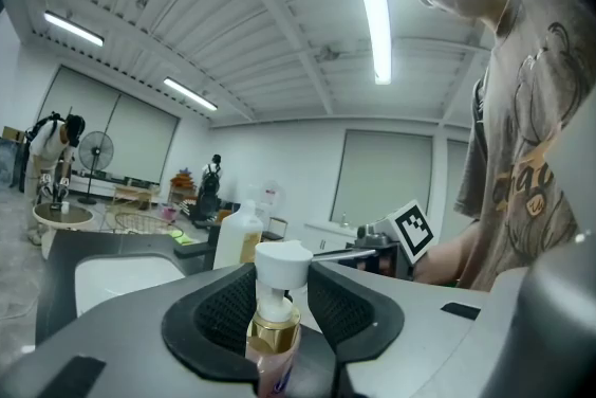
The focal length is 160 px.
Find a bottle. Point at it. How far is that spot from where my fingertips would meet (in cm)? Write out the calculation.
Where the fingertips would meet: pixel (289, 260), depth ≈ 11.0 cm
Bottle: pixel (242, 229), depth ≈ 33.2 cm
Ahead = object depth − fingertip depth = 33.2 − 11.0 = 22.2 cm
Right of the fingertips ≈ -8.4 cm
Down from the fingertips ≈ 3.6 cm
Total distance = √(ahead² + right² + down²) = √(22.2² + (-8.4)² + 3.6²) = 24.0 cm
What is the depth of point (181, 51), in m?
1.932
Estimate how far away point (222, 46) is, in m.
1.833
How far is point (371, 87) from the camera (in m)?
2.025
